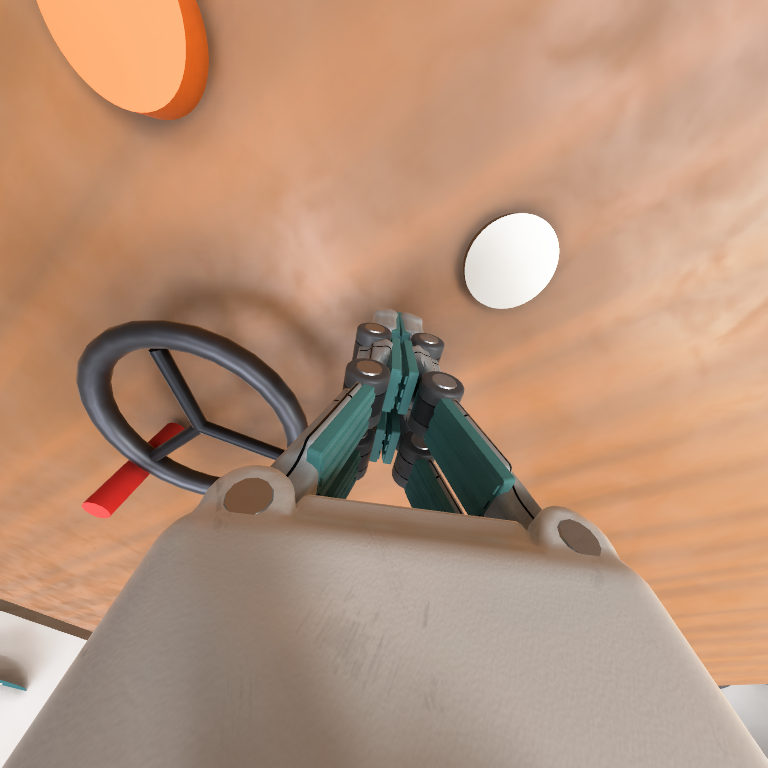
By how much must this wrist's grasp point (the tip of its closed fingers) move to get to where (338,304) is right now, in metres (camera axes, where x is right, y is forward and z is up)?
(-0.029, 0.018, 0.037)

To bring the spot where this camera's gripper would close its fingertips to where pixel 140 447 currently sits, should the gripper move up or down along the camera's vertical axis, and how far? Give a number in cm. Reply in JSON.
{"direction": "down", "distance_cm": 5.1}

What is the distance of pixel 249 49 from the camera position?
4.44 inches

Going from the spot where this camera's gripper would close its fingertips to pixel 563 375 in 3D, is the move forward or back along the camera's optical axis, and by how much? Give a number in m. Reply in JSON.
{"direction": "forward", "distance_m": 0.031}

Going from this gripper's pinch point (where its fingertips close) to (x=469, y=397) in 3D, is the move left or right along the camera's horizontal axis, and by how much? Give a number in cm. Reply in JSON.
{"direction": "right", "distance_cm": 5.5}

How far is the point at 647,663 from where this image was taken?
39 mm

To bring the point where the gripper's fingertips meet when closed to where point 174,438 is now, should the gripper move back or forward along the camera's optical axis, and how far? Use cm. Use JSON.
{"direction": "forward", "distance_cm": 3.0}

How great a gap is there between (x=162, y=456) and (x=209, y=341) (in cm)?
10.6

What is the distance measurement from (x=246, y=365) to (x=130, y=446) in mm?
115

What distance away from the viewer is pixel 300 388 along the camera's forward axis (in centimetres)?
20.2

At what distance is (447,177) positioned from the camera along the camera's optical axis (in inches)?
5.11

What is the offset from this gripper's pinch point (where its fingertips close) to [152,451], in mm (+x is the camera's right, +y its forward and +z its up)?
(-156, 41, -54)

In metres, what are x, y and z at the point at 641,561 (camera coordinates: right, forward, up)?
(0.255, 0.285, -0.176)

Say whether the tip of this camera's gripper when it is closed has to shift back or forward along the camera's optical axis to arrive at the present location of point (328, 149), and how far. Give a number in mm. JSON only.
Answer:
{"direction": "back", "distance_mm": 21}

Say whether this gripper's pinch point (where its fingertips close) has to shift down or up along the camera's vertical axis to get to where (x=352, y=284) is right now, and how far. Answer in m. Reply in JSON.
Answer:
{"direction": "up", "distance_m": 0.046}

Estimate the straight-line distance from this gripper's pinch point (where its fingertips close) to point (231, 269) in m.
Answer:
0.104

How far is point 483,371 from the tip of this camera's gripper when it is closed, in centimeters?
6.9

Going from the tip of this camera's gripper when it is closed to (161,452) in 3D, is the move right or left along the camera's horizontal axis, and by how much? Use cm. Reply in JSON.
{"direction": "left", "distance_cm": 14.6}

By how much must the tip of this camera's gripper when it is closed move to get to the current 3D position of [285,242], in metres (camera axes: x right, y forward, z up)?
(-0.055, 0.002, 0.065)

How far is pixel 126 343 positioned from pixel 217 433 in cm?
6.4
